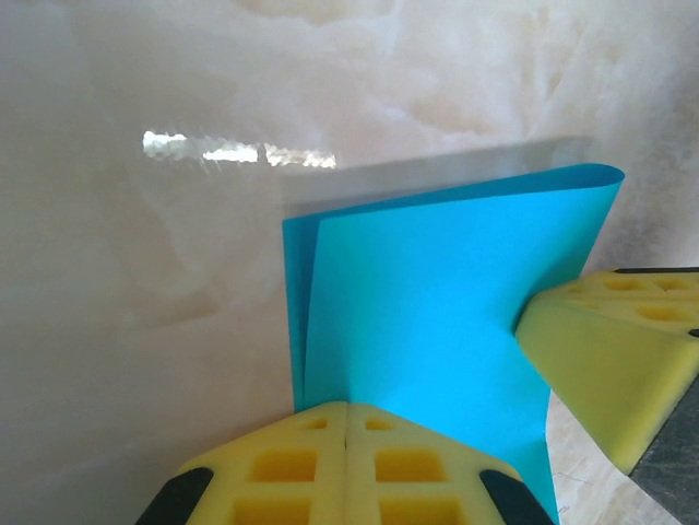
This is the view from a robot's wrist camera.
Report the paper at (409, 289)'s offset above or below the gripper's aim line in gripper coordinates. It's 3 centimeters up.
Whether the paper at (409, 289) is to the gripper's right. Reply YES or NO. YES
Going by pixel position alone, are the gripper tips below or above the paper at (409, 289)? In the picture, the gripper tips are below the paper at (409, 289).
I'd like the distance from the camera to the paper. Roughly 9 centimeters from the viewpoint.
